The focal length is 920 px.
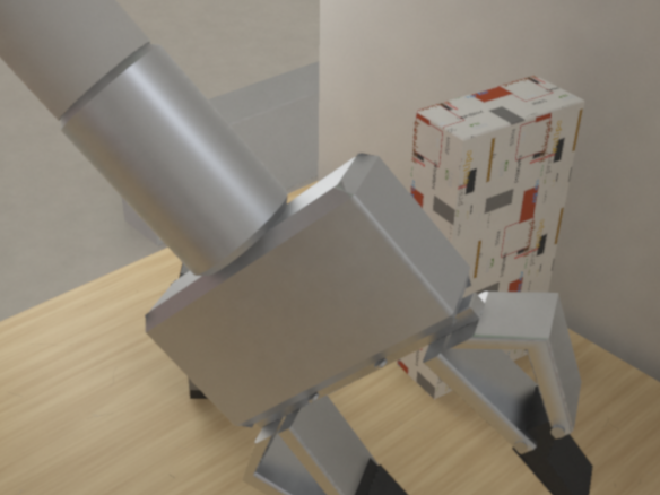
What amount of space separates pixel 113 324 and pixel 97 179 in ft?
6.681

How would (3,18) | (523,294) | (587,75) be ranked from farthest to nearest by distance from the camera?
(587,75) → (523,294) → (3,18)

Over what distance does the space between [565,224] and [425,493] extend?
0.208 metres

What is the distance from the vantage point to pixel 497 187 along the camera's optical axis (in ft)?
1.621

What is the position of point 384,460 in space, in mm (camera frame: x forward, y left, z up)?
(522, -31, -121)

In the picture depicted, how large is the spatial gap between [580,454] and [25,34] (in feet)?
0.790

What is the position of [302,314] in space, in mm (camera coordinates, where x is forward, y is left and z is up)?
(314, 9, -23)

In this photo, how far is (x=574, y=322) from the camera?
0.631m

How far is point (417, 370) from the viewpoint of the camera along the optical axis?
0.568 metres

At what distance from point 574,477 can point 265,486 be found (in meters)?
0.122

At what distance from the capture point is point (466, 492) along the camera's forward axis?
1.655 feet

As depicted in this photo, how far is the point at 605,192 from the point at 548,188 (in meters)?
0.068

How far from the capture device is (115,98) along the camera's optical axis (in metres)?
0.289

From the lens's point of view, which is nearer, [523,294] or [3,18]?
[3,18]

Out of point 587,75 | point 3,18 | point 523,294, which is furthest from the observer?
point 587,75

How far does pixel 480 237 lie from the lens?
508mm

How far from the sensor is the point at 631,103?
532 millimetres

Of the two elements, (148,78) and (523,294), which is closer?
(148,78)

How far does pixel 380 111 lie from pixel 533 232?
20.7 centimetres

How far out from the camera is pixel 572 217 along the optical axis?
597 millimetres

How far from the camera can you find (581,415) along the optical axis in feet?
1.818

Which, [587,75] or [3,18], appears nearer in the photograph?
[3,18]

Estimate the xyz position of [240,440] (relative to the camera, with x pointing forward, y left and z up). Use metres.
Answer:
(0.533, 0.052, -0.112)
